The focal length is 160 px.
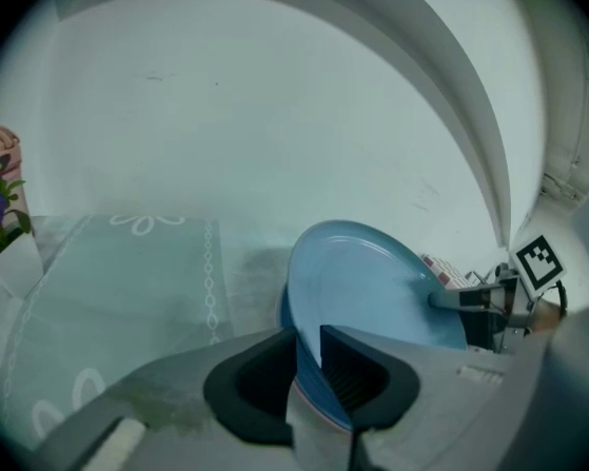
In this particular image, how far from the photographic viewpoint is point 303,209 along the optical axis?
508mm

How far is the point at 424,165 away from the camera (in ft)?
1.65

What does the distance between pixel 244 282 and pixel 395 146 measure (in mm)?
601

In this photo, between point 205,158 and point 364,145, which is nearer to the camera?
point 205,158

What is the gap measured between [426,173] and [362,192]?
0.33 m

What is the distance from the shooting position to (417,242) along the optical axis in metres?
0.74

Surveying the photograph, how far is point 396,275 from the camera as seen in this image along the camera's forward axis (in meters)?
0.19

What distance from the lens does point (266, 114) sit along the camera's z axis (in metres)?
0.34

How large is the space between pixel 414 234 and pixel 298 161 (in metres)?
0.70

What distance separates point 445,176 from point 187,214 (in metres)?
1.05

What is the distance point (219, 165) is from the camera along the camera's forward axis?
1.271 ft

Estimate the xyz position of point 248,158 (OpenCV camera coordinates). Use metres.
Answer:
(-0.124, -0.205, 0.395)

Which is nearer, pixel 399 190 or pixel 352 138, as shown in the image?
pixel 352 138

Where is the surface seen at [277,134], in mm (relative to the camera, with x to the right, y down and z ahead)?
(-46, -264, 377)

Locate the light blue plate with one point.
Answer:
(373,278)

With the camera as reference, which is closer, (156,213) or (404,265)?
(404,265)

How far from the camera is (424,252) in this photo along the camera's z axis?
814mm

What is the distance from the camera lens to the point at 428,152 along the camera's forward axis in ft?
1.54
